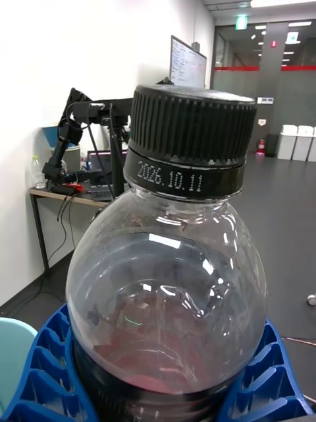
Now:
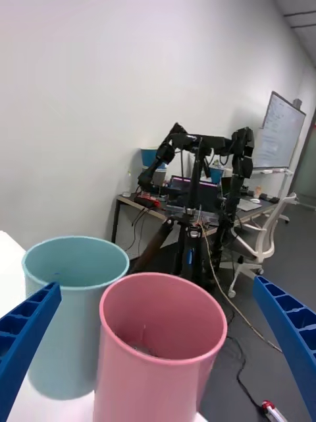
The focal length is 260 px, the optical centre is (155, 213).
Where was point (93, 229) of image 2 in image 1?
[12, 237]
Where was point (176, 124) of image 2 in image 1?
[73, 90]
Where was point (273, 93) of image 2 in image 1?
[172, 37]
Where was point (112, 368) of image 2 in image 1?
out of view
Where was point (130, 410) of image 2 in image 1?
out of view
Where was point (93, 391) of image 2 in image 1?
out of view
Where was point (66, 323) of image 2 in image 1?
out of view
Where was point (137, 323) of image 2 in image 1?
out of view
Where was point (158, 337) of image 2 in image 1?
out of view
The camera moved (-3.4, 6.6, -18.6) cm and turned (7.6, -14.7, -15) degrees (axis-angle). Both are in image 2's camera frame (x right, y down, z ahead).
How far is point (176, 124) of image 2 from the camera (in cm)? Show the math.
Same point in image 1: (73, 90)
Lens distortion: small
Without the rotation = (73, 90) rotated by (-7.6, 14.7, 15) degrees = (171, 126)
Disparity in x = 171 - 176 = -5 px, too small to triangulate
Depth by eye ≈ 97.4 cm
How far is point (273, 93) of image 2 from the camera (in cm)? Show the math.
Same point in image 1: (172, 37)
Lens distortion: small
Without the rotation = (172, 37) rotated by (-7.6, 14.7, 15) degrees = (279, 92)
Disparity in x = 279 - 273 = 6 px, too small to triangulate
Depth by eye ≈ 289.3 cm
